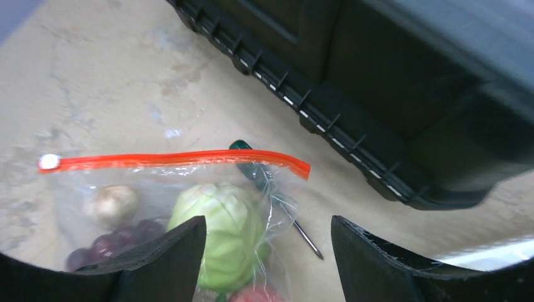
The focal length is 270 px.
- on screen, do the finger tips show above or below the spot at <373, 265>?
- Above
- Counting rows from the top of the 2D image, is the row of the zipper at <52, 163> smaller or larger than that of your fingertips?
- Smaller
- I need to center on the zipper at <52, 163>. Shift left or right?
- Left
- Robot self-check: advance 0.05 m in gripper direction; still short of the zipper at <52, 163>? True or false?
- True
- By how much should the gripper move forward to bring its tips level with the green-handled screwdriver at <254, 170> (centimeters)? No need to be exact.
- 12 cm
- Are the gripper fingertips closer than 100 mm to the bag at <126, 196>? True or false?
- False
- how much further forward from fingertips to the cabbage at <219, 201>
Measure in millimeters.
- 58 mm
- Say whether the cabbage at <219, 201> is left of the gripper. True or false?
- True
